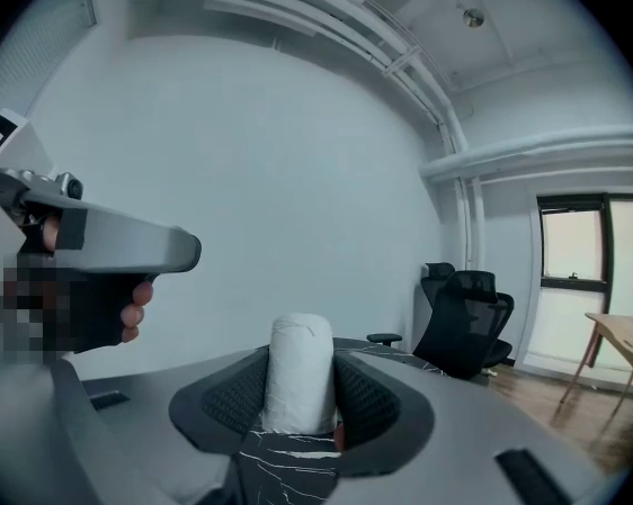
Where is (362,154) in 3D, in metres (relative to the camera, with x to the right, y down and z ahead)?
(0.344, -0.727, 1.153)

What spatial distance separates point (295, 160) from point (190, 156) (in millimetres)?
529

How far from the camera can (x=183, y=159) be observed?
1.882 ft

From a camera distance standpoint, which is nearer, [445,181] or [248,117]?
[248,117]

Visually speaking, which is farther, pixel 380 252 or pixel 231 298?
pixel 380 252

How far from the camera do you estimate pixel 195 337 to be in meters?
0.59

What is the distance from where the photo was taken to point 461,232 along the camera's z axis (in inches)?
61.50

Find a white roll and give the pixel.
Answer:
(301, 360)

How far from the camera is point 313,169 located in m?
0.93

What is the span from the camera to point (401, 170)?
144.1cm

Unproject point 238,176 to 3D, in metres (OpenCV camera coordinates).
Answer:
(-0.362, -0.365, 0.711)

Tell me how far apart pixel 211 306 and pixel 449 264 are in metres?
2.07

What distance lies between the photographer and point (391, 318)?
1354 mm

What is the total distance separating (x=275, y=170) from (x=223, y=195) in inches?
11.57

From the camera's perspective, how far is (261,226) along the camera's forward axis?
77.5cm

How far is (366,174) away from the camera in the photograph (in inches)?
46.02

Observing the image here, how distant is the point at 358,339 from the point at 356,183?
1101 mm

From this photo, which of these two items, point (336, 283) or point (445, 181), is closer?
point (336, 283)
